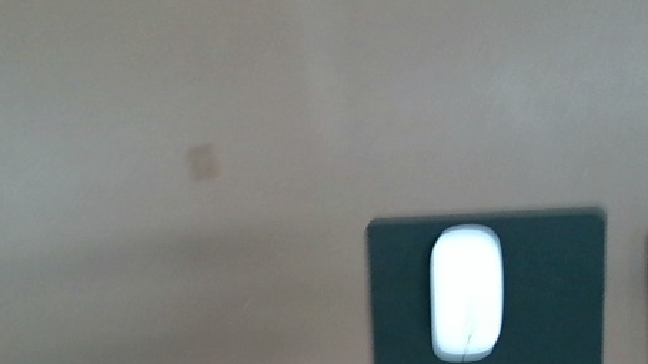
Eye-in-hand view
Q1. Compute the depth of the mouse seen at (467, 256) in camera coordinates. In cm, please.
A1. Somewhere near 48.8 cm.

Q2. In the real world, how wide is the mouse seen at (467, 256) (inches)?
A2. Approximately 2.5 in.

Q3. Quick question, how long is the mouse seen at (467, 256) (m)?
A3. It's 0.126 m long.

